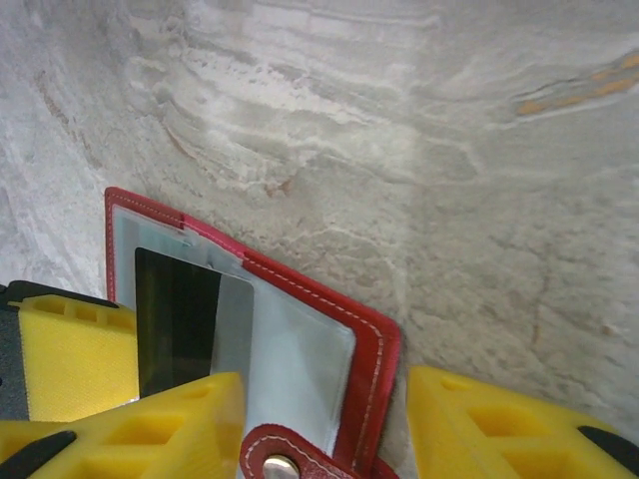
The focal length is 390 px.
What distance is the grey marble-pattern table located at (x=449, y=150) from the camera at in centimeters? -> 8.2 centimetres
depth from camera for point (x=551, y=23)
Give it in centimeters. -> 6.7 centimetres
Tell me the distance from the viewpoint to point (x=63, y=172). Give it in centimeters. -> 25.6 centimetres
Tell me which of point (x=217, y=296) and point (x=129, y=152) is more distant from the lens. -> point (x=129, y=152)
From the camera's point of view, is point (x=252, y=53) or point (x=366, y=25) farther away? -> point (x=252, y=53)
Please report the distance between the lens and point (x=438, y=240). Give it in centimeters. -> 8.7 centimetres
